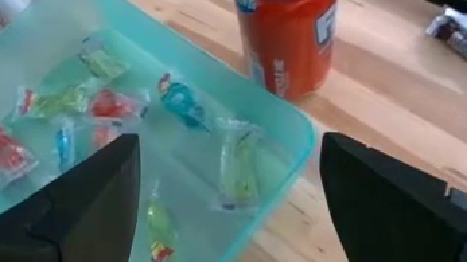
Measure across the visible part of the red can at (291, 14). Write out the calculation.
Real span: about 6.0 cm
Edges: (237, 14), (335, 14)
Apparent span = 335 - 237 = 98 px
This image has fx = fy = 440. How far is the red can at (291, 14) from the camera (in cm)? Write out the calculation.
Depth = focal length * real span / apparent span = 440 * 6.0 / 98 = 26.9 cm
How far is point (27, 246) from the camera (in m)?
0.06
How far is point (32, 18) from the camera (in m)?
0.37
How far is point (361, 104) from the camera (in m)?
0.33
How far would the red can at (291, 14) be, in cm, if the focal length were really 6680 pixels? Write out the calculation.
Depth = focal length * real span / apparent span = 6680 * 6.0 / 98 = 409.0 cm
